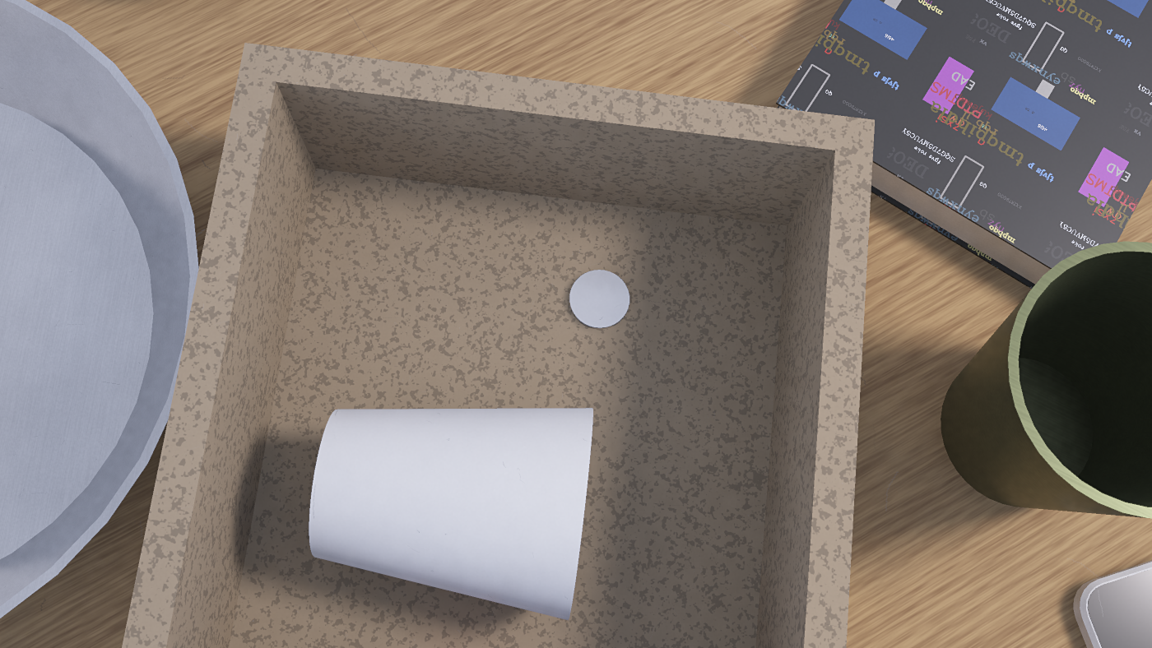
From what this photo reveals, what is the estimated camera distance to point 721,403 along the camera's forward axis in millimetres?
423

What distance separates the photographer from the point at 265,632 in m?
0.40

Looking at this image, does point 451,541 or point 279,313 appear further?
point 279,313

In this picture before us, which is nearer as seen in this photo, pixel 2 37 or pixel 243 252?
pixel 243 252

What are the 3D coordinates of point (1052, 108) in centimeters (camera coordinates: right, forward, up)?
(17.6, 43.5, 8.0)

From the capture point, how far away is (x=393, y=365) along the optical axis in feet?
1.38

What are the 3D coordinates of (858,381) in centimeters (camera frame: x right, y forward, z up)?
(8.4, 35.2, -1.7)

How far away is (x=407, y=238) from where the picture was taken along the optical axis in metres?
0.43

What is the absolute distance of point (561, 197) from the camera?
17.27 inches

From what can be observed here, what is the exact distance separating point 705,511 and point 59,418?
0.23 metres

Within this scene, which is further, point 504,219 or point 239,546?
point 504,219

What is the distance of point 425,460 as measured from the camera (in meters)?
0.35

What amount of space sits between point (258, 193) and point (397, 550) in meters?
0.12

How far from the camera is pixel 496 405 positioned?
1.375 feet

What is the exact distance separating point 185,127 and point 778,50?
0.23m

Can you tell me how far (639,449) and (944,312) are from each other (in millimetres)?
125

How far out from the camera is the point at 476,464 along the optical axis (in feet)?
1.15
